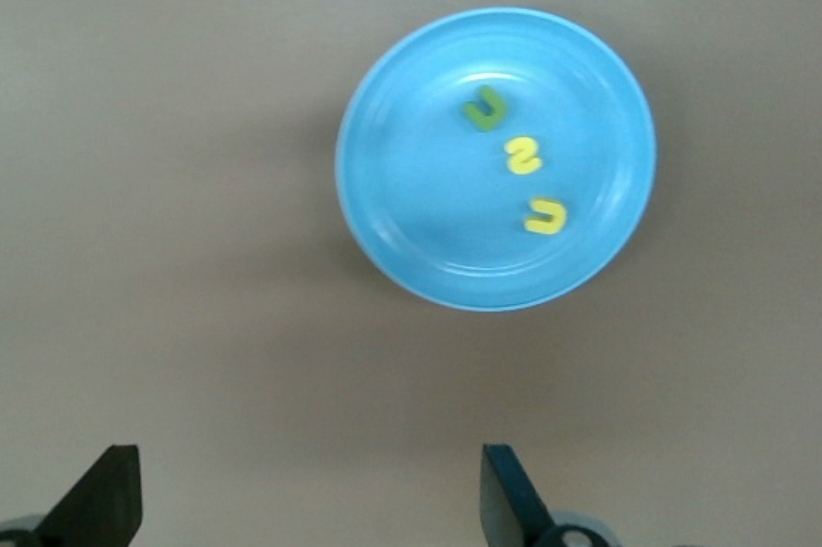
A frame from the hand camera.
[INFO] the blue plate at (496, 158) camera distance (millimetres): 376
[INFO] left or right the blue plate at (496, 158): right
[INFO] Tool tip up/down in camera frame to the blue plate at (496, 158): up
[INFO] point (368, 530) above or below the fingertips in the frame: below
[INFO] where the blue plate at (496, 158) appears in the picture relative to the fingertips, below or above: above
